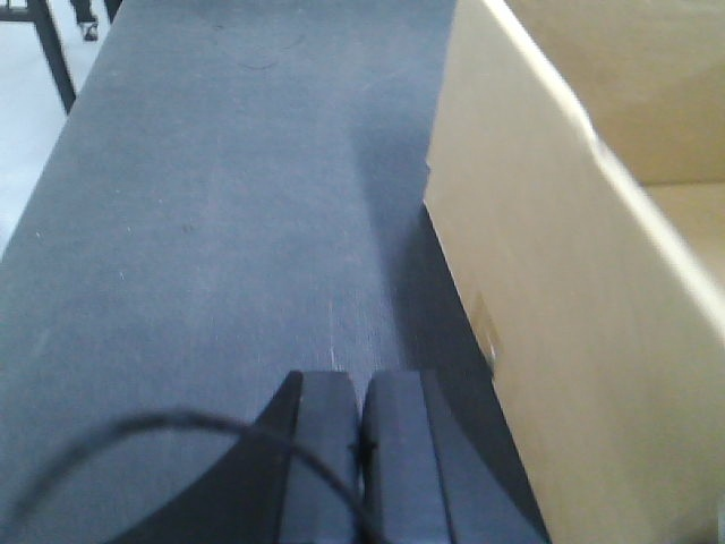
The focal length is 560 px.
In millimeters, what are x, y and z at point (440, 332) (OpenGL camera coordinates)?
(67, -63, -412)

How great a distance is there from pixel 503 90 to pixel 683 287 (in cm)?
16.5

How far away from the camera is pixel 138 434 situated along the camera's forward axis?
0.349 meters

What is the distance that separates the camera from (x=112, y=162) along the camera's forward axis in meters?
0.523

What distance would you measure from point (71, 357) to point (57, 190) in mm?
180

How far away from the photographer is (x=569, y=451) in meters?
0.278

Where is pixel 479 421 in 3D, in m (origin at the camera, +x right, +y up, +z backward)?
(0.085, -0.113, -0.366)

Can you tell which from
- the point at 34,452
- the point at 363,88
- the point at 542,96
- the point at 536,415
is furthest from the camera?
the point at 363,88

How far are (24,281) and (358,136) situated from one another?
0.326m

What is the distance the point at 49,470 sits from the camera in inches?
13.01

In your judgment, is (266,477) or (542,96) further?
(542,96)

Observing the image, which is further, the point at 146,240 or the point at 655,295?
the point at 146,240

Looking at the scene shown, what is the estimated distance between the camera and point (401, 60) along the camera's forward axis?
68.8 centimetres

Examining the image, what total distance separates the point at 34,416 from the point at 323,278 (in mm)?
214

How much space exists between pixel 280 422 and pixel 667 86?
18.78 inches

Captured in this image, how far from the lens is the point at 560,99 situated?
25.8cm

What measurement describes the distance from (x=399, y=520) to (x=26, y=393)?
1.205 ft

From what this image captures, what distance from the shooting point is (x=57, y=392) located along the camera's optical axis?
36.5 centimetres

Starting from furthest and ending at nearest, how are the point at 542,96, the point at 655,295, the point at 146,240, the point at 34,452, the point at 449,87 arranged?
the point at 146,240 > the point at 449,87 > the point at 34,452 > the point at 542,96 > the point at 655,295

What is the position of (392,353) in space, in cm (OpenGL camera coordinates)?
(3.1, -7.6, -39.9)

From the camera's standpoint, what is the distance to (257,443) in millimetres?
83

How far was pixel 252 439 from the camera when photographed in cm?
8.4

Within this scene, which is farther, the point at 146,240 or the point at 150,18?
the point at 150,18
